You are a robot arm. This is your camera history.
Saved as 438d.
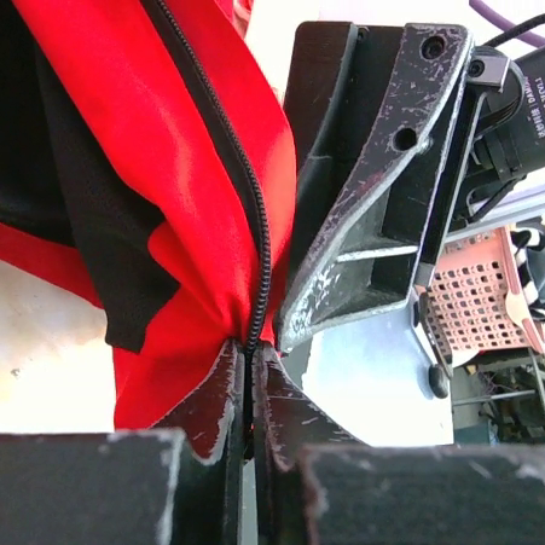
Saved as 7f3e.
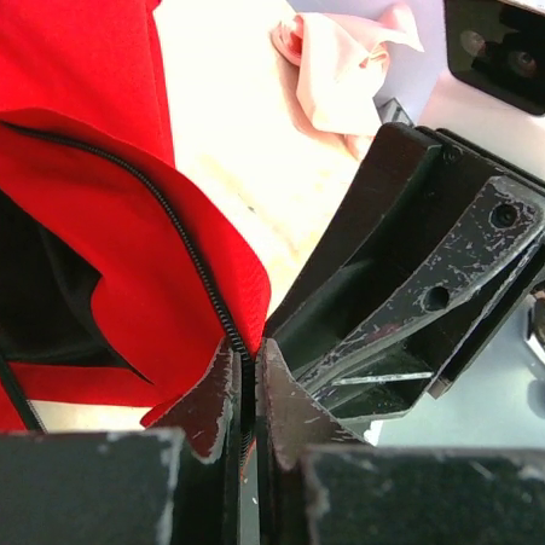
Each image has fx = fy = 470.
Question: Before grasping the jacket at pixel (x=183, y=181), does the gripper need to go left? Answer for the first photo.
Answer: yes

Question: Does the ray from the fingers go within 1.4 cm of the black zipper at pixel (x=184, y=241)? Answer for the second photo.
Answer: no

